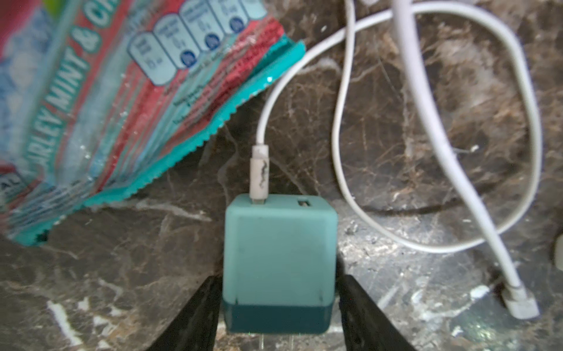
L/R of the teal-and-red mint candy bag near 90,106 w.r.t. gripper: left
